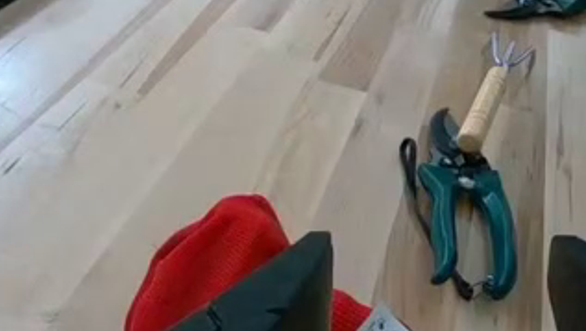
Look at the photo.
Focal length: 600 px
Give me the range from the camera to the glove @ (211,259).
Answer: 25cm.
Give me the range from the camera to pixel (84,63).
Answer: 43cm.
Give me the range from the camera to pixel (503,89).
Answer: 45cm.
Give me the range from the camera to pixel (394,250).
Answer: 33cm.
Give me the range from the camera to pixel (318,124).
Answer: 40cm.
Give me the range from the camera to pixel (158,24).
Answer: 48cm.
